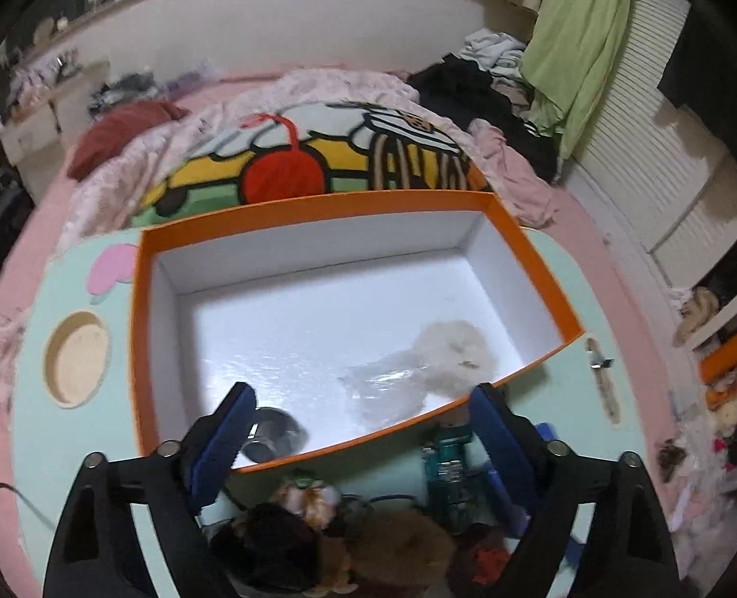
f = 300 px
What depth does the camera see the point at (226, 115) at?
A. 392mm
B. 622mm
B
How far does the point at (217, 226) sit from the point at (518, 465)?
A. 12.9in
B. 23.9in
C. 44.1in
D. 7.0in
D
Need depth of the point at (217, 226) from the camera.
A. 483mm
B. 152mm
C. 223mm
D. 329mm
B
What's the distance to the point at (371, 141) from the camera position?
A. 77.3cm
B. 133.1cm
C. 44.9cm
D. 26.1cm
D
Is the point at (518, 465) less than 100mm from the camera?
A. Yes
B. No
A
